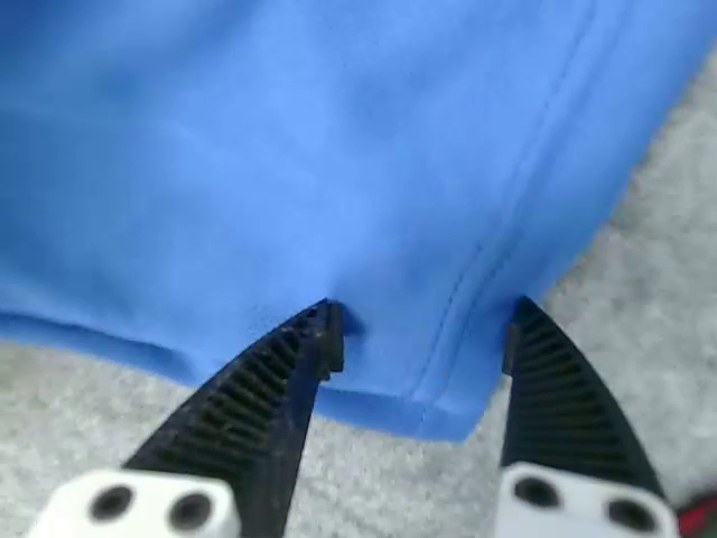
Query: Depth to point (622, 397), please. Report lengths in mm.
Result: 151 mm
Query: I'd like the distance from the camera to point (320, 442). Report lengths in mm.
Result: 170 mm
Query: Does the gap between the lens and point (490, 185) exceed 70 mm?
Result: yes
